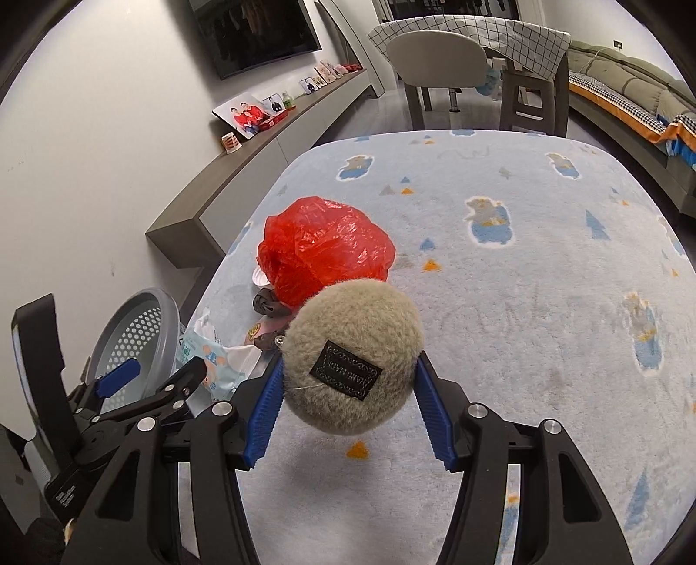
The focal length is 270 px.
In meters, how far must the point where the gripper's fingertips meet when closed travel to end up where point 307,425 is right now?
0.09

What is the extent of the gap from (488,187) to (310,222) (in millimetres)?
260

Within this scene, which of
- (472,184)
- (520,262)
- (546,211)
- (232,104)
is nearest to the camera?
(520,262)

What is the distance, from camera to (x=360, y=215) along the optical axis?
6.63 inches

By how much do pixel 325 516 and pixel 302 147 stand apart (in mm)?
1324

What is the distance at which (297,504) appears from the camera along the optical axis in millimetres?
148

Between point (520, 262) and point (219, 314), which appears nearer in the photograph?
point (520, 262)

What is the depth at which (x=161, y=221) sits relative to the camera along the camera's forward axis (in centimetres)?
72.3

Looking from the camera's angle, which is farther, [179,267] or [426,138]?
[179,267]

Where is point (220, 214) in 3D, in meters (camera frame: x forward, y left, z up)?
(0.715, 0.391, 0.251)

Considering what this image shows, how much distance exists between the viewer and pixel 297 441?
180mm

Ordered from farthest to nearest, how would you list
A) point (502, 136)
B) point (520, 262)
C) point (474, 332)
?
point (502, 136), point (520, 262), point (474, 332)

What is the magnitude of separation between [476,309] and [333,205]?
141mm

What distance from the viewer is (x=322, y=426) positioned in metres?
0.11

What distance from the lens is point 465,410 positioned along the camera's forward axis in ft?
0.24

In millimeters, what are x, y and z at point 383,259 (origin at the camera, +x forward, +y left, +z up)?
(163, -21, 23)

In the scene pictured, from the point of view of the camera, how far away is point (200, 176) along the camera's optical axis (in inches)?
34.50

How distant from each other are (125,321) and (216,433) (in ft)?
1.53

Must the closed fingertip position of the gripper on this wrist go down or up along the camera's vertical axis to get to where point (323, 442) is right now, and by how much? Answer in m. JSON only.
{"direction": "down", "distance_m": 0.070}

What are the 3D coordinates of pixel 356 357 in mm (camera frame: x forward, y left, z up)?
(102, -3, -23)

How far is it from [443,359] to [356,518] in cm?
13.4

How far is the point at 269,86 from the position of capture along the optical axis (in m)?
1.21

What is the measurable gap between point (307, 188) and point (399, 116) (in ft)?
6.48

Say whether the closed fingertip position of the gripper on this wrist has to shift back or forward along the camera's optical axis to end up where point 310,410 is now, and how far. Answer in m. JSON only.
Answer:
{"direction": "back", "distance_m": 0.023}

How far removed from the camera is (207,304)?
0.30m

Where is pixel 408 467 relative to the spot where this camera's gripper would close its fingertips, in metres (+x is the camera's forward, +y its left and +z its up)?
(0.020, -0.038, -0.078)

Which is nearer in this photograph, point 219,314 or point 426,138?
point 219,314
